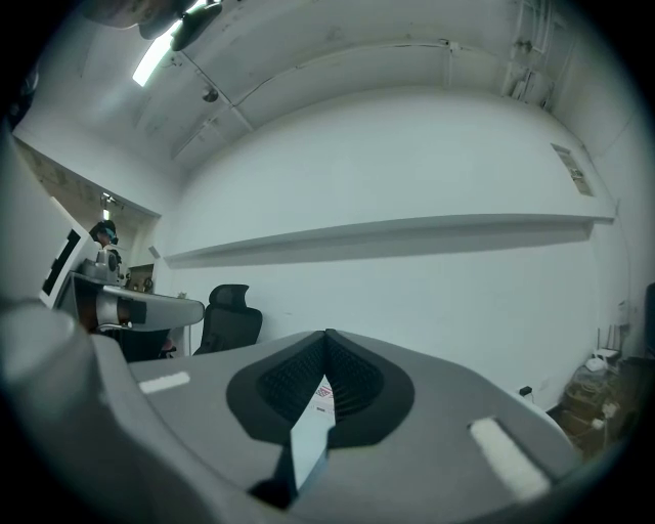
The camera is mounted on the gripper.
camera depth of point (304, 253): 104.3 centimeters.
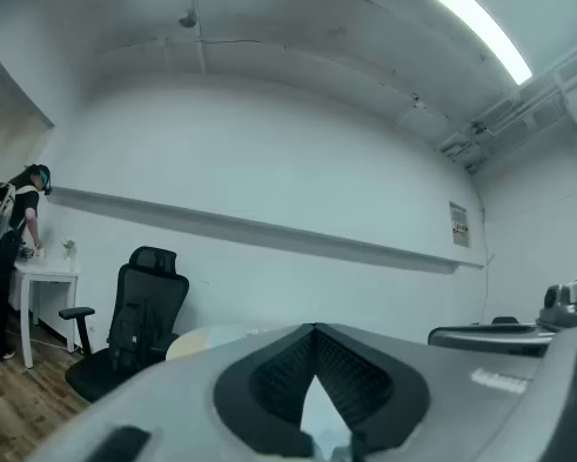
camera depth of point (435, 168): 177.5 centimeters.
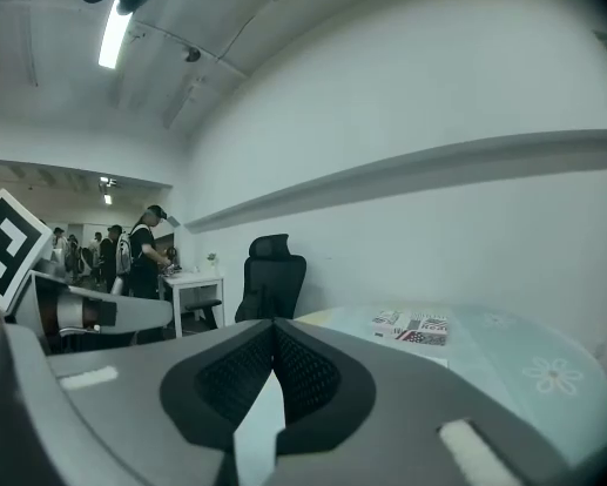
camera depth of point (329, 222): 118.9 centimeters.
